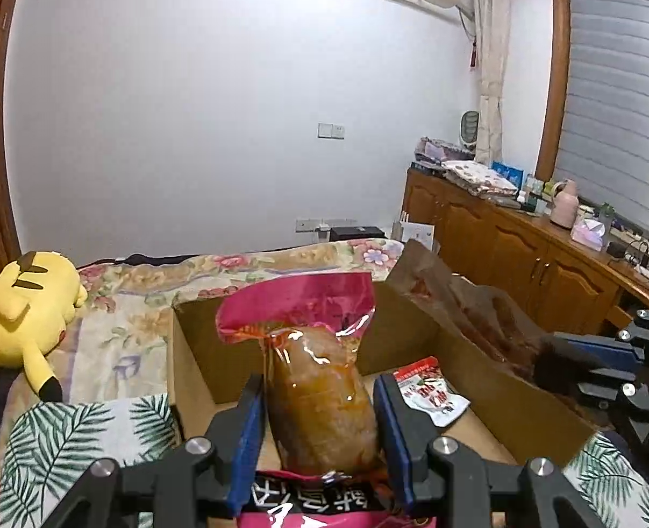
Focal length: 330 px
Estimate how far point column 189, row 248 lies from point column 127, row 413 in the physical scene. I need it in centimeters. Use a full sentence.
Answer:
The estimated distance from point column 189, row 248 to point column 127, row 413 is 175.0 centimeters.
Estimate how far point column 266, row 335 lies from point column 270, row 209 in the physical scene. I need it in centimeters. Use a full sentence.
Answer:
The estimated distance from point column 266, row 335 to point column 270, row 209 is 194.4 centimeters.
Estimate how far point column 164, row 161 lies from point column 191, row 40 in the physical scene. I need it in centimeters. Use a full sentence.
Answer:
The estimated distance from point column 164, row 161 to point column 191, row 40 is 69.7 centimeters.
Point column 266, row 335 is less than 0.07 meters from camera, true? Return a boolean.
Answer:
False
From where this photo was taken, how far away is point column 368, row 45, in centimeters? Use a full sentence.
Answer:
The estimated depth of point column 368, row 45 from the camera is 170.4 centimeters.
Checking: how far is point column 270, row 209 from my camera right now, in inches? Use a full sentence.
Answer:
The depth of point column 270, row 209 is 78.4 inches.
